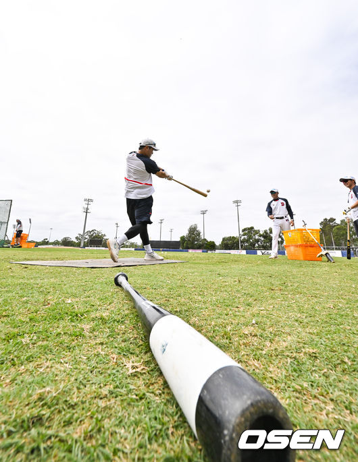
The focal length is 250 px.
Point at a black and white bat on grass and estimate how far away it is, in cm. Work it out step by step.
Position in the image: (210, 387)
Edge pixels: (115, 276), (275, 461)
Span in the image = sqrt((275 - 115)^2 + (461 - 276)^2) = 245 px
Physical span ≈ 29.0 cm
Depth = focal length * physical span / span in the image = 250 * 29.0 / 245 = 29.6 cm
